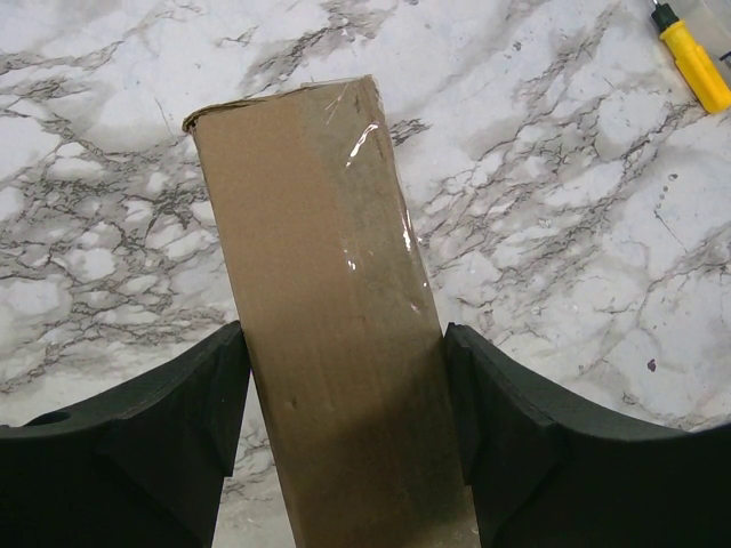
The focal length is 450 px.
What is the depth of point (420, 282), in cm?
14.2
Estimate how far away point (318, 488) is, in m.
0.132
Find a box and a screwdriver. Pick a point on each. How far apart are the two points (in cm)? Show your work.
Box: pixel (334, 296), depth ~ 13.7 cm
Screwdriver: pixel (697, 67), depth ~ 36.2 cm
Offset in the image plane ~ 33.1 cm
Depth offset = 36.2 - 13.7 = 22.5 cm
Straight-line distance = sqrt(offset in the image plane**2 + depth offset**2) = sqrt(33.1**2 + 22.5**2) = 40.0 cm
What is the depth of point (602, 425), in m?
0.068
